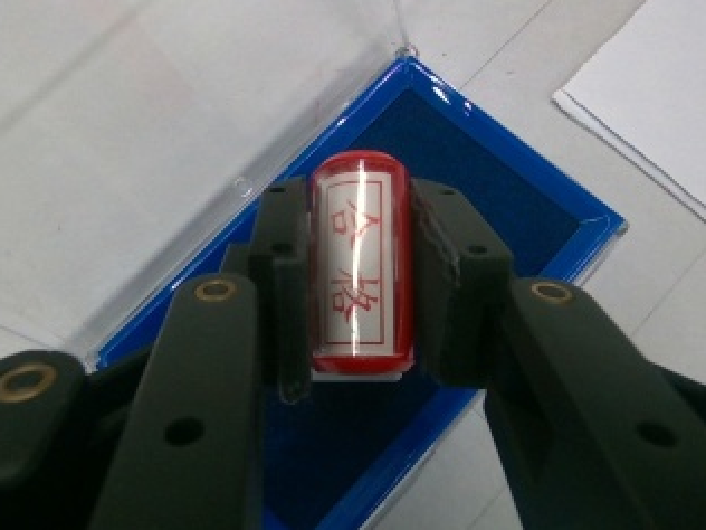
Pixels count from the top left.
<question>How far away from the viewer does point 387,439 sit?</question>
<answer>128 millimetres.</answer>
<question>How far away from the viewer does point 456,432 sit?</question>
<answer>143 millimetres.</answer>
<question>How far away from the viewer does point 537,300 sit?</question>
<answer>79 millimetres.</answer>
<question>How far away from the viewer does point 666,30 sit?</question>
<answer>173 millimetres.</answer>
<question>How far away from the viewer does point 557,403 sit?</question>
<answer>63 millimetres.</answer>
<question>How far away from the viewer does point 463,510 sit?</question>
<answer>138 millimetres.</answer>
